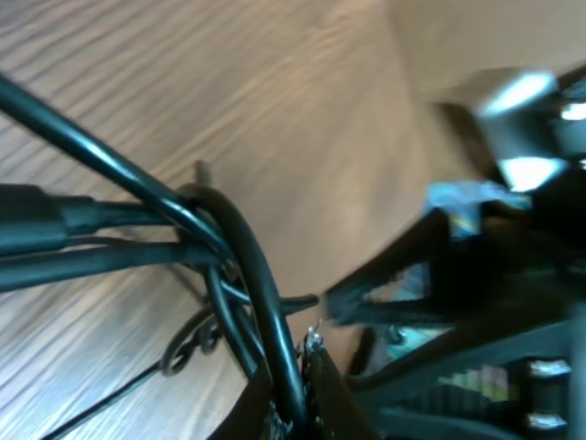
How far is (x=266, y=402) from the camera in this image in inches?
2.54

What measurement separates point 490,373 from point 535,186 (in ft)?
0.216

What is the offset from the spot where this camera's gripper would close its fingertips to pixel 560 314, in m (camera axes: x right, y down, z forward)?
(0.077, -0.006, 0.018)

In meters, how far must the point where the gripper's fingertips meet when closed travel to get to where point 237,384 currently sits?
0.284

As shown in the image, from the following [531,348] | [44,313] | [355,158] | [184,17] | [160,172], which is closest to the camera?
[531,348]

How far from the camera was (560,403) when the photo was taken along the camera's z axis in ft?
0.400

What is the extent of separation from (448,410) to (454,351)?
0.087ft

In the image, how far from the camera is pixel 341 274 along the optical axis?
51.4cm

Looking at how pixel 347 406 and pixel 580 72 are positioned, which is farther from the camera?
pixel 580 72

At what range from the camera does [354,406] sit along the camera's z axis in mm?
63

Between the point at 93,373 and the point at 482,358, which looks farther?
the point at 93,373

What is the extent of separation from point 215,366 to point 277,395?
0.283 m

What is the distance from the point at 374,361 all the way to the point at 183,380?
1.011 feet

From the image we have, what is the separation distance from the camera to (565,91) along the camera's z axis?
0.388ft

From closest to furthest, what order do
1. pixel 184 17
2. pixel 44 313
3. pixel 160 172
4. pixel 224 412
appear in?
pixel 44 313 → pixel 160 172 → pixel 184 17 → pixel 224 412

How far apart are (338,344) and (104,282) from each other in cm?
32.6

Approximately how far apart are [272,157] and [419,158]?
48.6 centimetres

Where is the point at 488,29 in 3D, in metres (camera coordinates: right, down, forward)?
(0.329, -0.319, 0.653)

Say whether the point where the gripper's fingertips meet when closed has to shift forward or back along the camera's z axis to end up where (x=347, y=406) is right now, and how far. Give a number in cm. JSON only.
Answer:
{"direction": "back", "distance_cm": 3.2}

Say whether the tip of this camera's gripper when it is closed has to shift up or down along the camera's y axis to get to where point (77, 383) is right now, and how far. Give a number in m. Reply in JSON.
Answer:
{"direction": "down", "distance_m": 0.064}

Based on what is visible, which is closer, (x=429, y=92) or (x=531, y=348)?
(x=531, y=348)

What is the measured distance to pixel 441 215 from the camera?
192 mm

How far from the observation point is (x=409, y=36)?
711 mm

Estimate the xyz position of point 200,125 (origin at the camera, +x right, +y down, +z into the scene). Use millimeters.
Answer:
(-75, -77, 326)

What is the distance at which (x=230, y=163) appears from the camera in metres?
0.351

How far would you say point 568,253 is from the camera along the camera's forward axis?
142 mm

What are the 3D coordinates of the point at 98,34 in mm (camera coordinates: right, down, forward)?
(-125, -119, 256)
